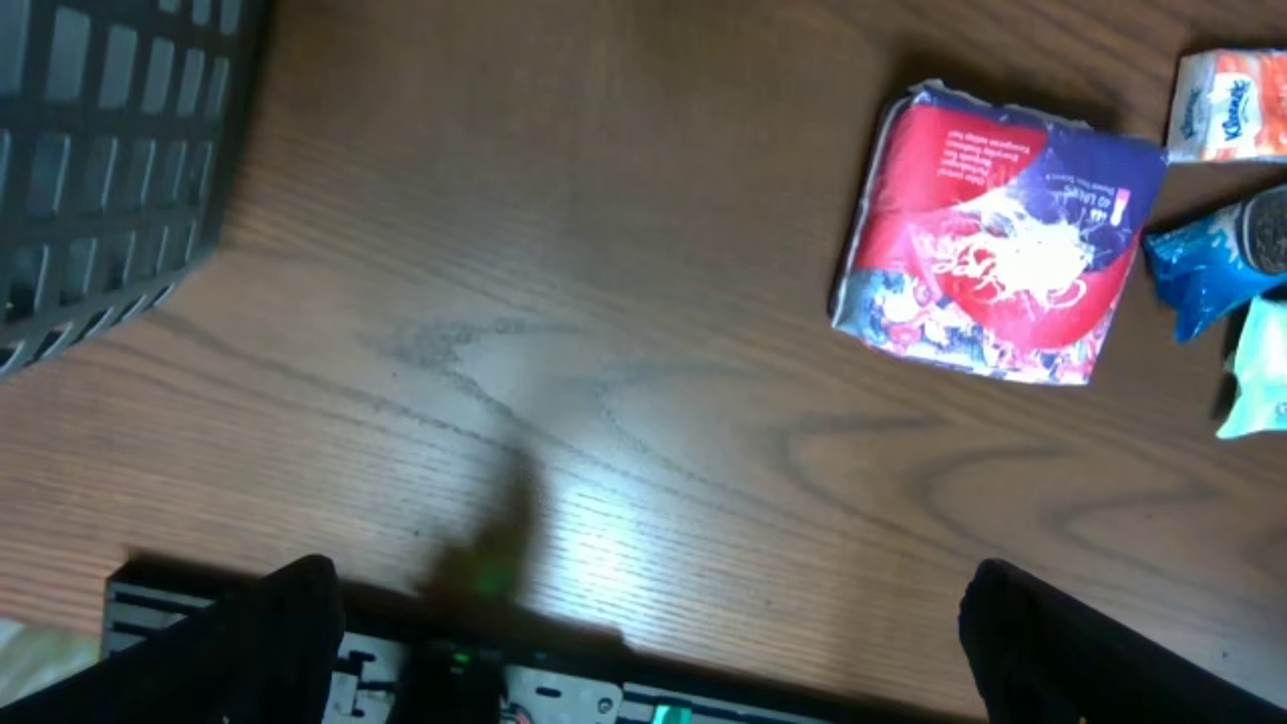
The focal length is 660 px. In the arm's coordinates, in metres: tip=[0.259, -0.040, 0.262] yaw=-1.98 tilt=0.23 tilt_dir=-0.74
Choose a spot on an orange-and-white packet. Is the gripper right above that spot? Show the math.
Orange-and-white packet: at (1231, 87)
Going straight down, the gripper lands at: (608, 307)
Gap right in the image: about 0.306 m
Gap up in the image: about 0.115 m
Image right, in the arm's axes = (cos(yaw), sin(yaw)) = (cos(-1.98), sin(-1.98)) = (-0.398, -0.917)
Image up, in the arm's axes = (-sin(yaw), cos(yaw)) = (0.917, -0.398)
Move = gap right * image right + gap up * image up = 0.306 * (-0.398, -0.917) + 0.115 * (0.917, -0.398) = (-0.016, -0.326) m
Goal = tip + move = (0.259, -0.040) + (-0.016, -0.326) = (0.243, -0.366) m
Distance to move = sqrt((-0.016)^2 + (-0.326)^2) = 0.326 m
Lined up (within 0.02 m)? 0.326 >= 0.02, so no
